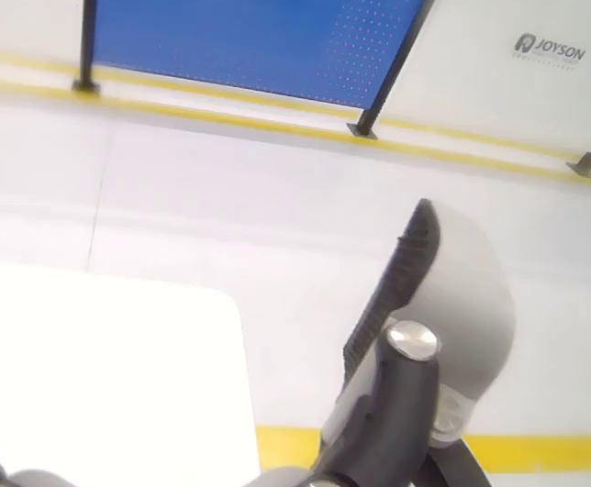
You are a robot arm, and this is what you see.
The point at (262, 269) appears at a camera distance of one hundred forty-seven centimetres.
Of the point at (496, 156) and the point at (185, 197), the one nearer the lens is the point at (185, 197).
The point at (6, 78) appears at a camera distance of one hundred seventy-three centimetres.
For the point at (63, 110) versus the point at (240, 126), the deeper object is the point at (240, 126).
In camera coordinates, the point at (32, 201) has a depth of one hundred thirty-one centimetres.
